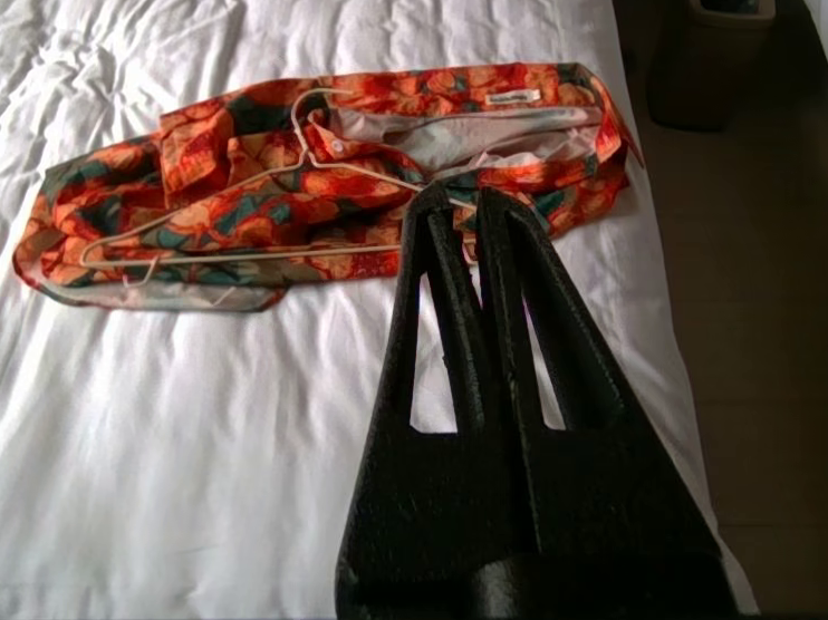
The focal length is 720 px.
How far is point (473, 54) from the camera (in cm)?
84.8
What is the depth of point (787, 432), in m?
1.187
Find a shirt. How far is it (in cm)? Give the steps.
Pixel: (281, 191)
Endpoints: (15, 255), (615, 111)
Size in pixels = √((615 - 15)² + (255 - 111)²) = 617 px
True size ≈ 60.6 cm
Depth = focal length · true size / size in pixels = 720 · 60.6 / 617 = 70.7 cm
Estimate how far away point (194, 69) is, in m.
0.845
